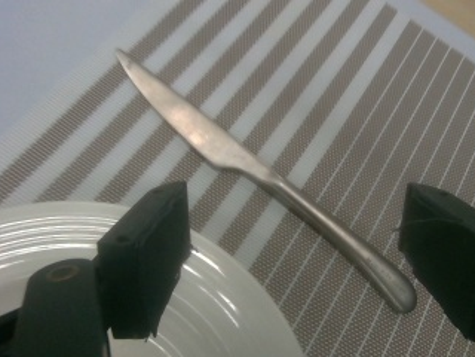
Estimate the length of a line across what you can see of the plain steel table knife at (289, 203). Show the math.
Actual size ≈ 22.0 cm
Edge pixels: (126, 74), (414, 303)
Size in the image = √((414 - 126)² + (303 - 74)²) = 368 px
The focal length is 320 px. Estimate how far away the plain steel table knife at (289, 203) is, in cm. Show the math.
Distance from the camera = focal length × actual size / size in the image = 320 × 22.0 / 368 = 19.1 cm
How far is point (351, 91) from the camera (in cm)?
22.5
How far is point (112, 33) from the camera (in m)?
0.20
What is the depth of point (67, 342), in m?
0.05
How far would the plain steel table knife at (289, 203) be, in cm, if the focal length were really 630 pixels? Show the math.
Distance from the camera = focal length × actual size / size in the image = 630 × 22.0 / 368 = 37.7 cm
